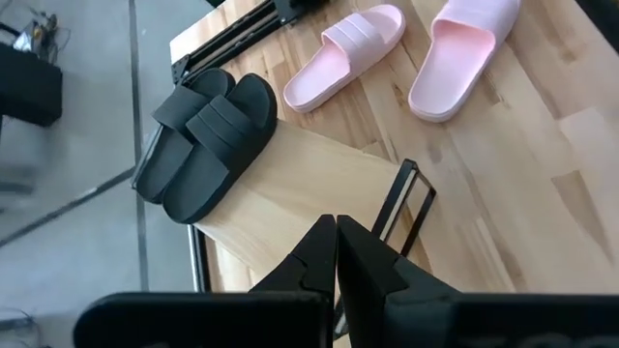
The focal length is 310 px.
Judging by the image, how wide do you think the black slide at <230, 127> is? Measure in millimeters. 101 millimeters
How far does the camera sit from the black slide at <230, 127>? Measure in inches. 16.2 inches
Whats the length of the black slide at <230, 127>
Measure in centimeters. 24.0 centimeters
